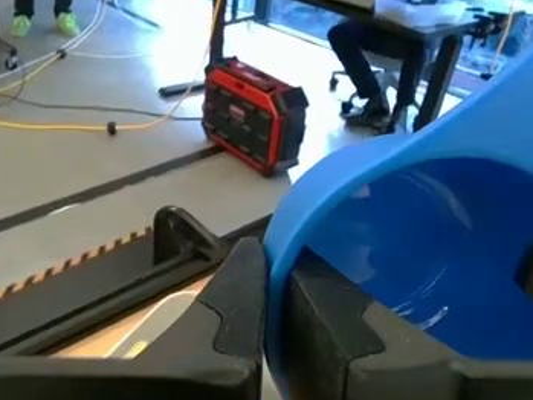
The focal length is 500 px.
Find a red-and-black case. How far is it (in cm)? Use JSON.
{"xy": [254, 116], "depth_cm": 216.7}
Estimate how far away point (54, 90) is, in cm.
287.7
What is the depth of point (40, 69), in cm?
313.0
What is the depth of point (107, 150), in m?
2.37
